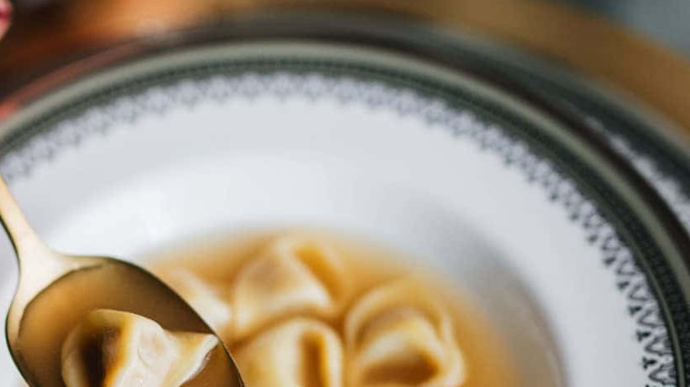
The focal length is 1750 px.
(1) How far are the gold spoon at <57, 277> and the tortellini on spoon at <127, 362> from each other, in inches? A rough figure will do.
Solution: 1
